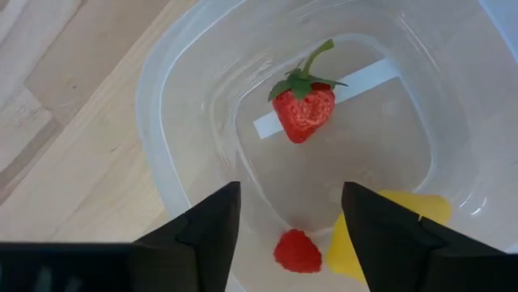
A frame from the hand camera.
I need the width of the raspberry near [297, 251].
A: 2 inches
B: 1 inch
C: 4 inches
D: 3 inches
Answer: B
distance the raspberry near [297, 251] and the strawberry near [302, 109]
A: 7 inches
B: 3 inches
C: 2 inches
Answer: B
